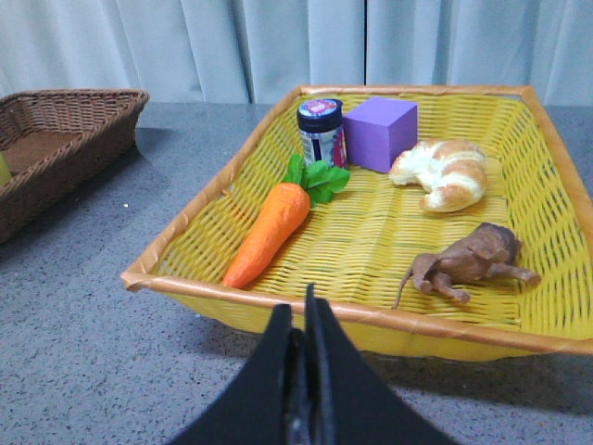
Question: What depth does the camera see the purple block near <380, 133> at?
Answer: 48 centimetres

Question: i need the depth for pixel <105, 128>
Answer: 54 centimetres

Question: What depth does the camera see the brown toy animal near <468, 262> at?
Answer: 34 centimetres

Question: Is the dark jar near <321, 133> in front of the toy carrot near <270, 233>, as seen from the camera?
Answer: no

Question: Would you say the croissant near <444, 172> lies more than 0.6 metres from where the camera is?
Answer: no

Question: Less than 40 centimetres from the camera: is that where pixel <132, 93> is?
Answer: no

